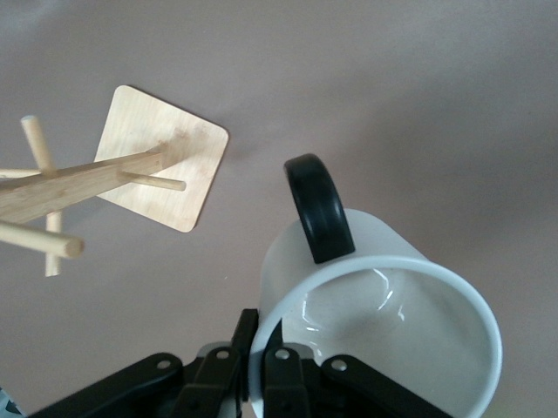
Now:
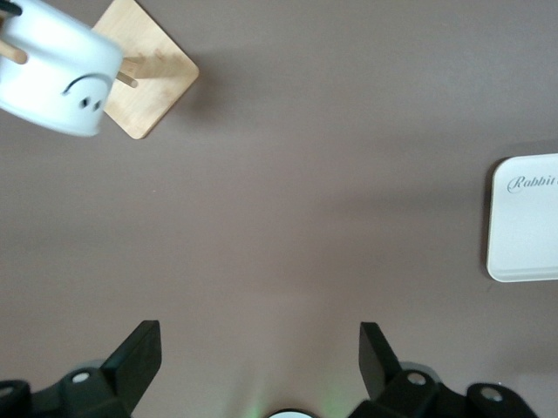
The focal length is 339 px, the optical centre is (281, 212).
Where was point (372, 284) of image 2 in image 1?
[504, 285]
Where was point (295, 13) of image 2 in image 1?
[310, 27]
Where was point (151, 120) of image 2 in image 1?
[197, 205]
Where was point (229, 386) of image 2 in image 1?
out of view
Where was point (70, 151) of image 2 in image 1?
[124, 269]
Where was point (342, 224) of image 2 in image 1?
[445, 233]
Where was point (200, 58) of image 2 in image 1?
[224, 119]
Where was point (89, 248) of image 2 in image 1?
hidden
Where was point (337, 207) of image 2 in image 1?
[434, 217]
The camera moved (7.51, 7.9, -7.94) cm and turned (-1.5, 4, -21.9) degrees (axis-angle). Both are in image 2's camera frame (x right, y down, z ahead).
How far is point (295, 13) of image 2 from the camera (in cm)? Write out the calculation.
Same point in image 1: (310, 27)
Lens distortion: small
Corrected for the turn = (310, 27) rotated by (1.5, -4, 21.9) degrees = (356, 38)
Disparity in x = 356 - 295 = 61 px
Pixels from centre = 356 - 281 = 75 px
Depth = (focal length * move right - pixels from centre * move ahead) / disparity = (339 * 7.51 - 75 * (-7.94)) / 61 = (2545.89 - (-595.5)) / 61 = 3141.39 / 61 = 51.5 cm
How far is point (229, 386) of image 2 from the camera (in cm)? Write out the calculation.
Same point in image 1: out of view, so can't triangulate
Estimated depth ~ 69.5 cm
